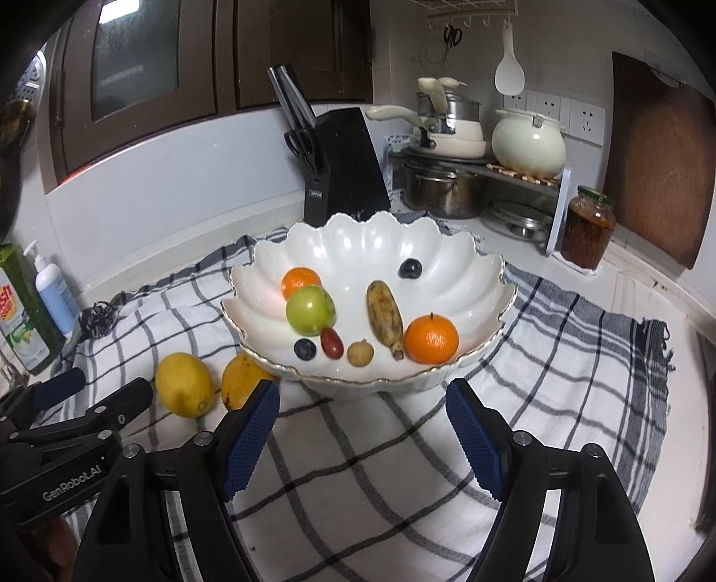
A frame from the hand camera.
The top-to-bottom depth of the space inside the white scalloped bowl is 6 centimeters.
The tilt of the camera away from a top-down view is 55 deg.
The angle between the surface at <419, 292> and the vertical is 80 deg.
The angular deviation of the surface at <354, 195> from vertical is 2 deg.
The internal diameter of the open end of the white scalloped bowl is 27 centimeters.
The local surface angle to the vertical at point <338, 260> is 49 deg.
